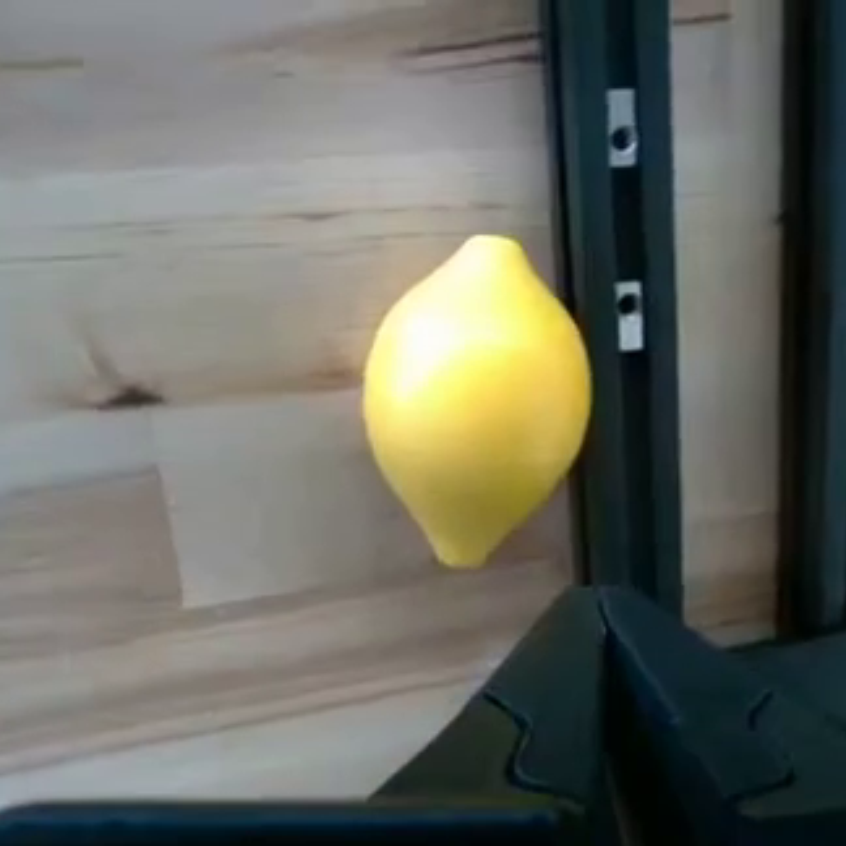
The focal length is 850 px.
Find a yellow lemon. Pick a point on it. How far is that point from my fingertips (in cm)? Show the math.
Where the fingertips would meet: pixel (610, 615), depth ~ 10.9 cm
Yellow lemon: pixel (476, 395), depth ~ 15.2 cm
Ahead = object depth - fingertip depth = 15.2 - 10.9 = 4.3 cm
Right of the fingertips ~ -2.0 cm
Down from the fingertips ~ -3.2 cm
Straight-line distance = sqrt(ahead**2 + right**2 + down**2) = sqrt(4.3**2 + (-2.0)**2 + (-3.2)**2) = 5.7 cm
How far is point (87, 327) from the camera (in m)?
0.164
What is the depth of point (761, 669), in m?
0.195
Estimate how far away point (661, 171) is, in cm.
16.3
